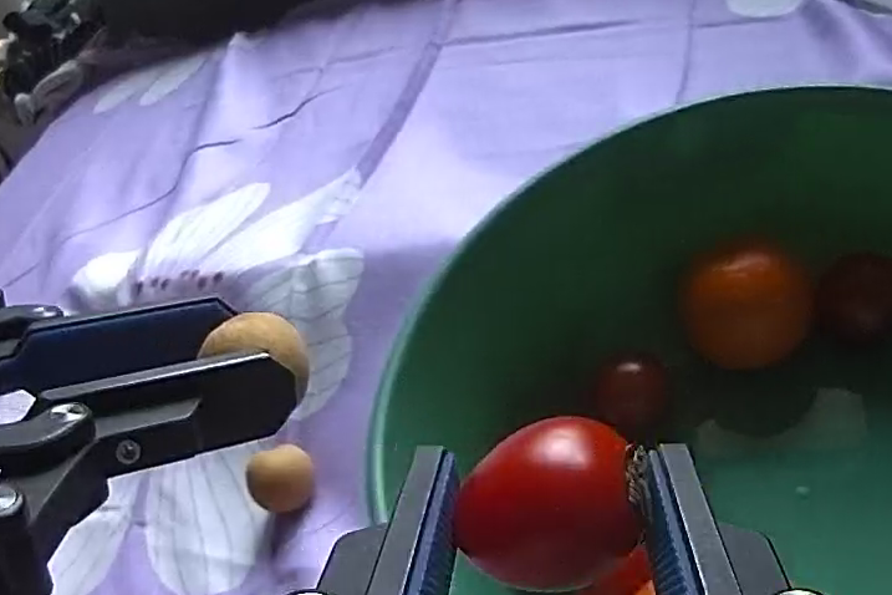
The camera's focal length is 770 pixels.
Q: After a pan to centre the small orange @ <745, 294> that goes twice as far as needed, on which side of centre does the small orange @ <745, 294> end up, left or right?
A. left B. right
A: A.
Q: If the robot grabbed at the view's centre and missed the small orange @ <745, 294>, which way should the next attempt move, left or right?
A. right B. left
A: A.
